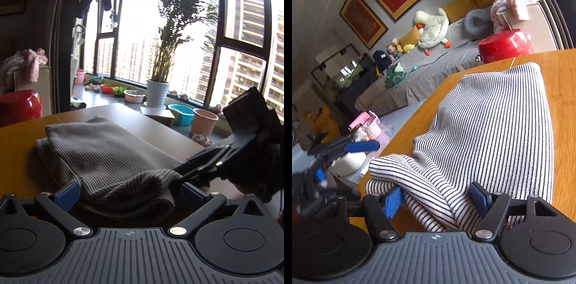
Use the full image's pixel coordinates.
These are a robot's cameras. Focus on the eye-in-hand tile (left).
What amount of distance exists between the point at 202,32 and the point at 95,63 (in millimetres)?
2599

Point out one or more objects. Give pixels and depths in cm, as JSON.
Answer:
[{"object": "red round container", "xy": [17, 107], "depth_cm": 52.4}, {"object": "potted plant", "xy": [157, 93], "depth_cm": 206.0}]

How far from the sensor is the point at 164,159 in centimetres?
31.7

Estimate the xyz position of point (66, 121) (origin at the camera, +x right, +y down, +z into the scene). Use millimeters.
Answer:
(-224, -62, 448)

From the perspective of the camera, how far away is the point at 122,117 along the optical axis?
522 mm

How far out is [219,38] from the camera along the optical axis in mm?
1639

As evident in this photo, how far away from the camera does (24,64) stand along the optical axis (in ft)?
2.271

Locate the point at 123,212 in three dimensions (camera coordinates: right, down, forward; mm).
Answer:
(-22, 87, 190)

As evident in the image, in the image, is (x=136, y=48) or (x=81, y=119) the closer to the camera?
(x=81, y=119)

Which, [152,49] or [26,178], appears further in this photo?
[152,49]

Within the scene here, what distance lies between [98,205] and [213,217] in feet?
0.525

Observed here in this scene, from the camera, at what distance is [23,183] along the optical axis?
0.726 ft

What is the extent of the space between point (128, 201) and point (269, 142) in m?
0.215

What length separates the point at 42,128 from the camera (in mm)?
390

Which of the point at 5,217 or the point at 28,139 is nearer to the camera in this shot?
the point at 5,217

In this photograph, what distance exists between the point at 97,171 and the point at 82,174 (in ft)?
0.079

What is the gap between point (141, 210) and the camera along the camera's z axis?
18.0cm

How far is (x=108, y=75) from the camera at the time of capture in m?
3.275
